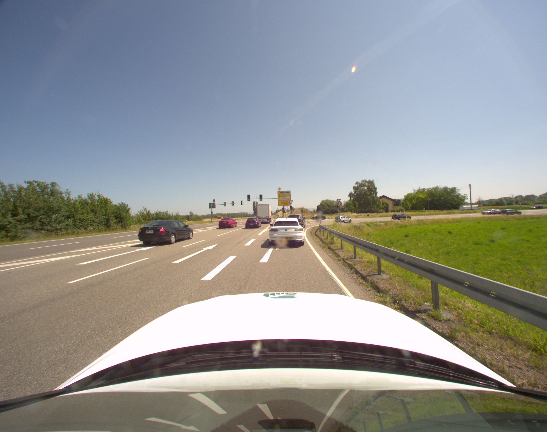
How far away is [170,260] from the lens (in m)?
7.44

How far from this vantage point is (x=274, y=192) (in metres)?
41.2

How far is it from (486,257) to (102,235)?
105ft

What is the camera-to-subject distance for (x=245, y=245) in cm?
1074

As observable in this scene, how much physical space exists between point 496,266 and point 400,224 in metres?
27.0

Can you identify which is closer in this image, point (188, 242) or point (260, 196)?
point (188, 242)

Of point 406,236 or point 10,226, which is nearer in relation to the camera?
point 10,226

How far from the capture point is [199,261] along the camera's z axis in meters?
7.20

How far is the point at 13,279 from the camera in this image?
17.9ft

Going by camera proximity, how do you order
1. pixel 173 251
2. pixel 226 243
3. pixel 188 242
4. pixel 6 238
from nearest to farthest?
pixel 173 251 < pixel 226 243 < pixel 188 242 < pixel 6 238

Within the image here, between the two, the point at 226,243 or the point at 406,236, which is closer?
the point at 226,243

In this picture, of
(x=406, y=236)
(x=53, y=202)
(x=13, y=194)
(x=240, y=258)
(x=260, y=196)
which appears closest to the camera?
(x=240, y=258)

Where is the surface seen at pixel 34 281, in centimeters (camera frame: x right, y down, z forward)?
(-617, 167, 521)

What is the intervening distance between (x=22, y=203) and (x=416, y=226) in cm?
5075

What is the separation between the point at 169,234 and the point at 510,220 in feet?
200

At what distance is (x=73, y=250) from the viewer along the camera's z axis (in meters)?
10.7

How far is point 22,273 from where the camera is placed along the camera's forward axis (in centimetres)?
601

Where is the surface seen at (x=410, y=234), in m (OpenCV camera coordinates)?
(16.39, 2.35, 25.20)

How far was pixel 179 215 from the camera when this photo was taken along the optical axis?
46385 millimetres

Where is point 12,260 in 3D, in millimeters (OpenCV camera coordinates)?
(-10639, 1800, 8223)

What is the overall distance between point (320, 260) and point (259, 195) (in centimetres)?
3557

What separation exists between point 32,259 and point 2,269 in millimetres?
1722

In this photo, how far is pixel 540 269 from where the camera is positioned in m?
10.8
